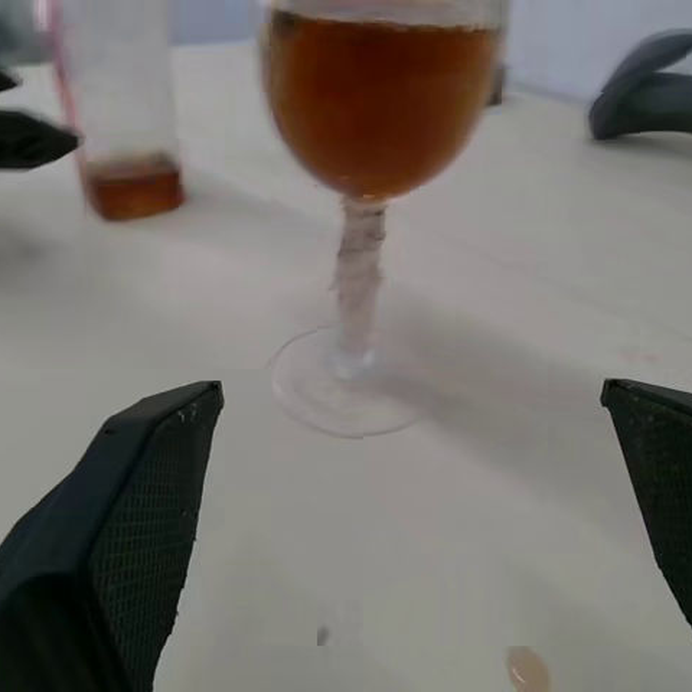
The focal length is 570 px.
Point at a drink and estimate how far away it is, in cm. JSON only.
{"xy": [378, 101], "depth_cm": 14.5}
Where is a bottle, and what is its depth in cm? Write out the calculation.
Location: (111, 54)
Opposite edges: (66, 112), (174, 102)
Size in the image = sqrt((174 - 66)^2 + (112 - 102)^2) = 108 px
Actual size ≈ 5.9 cm
Distance from the camera = focal length * actual size / size in the image = 570 * 5.9 / 108 = 31.1 cm
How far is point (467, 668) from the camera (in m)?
0.155
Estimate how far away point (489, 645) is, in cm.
16.0
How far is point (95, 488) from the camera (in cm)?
6.4
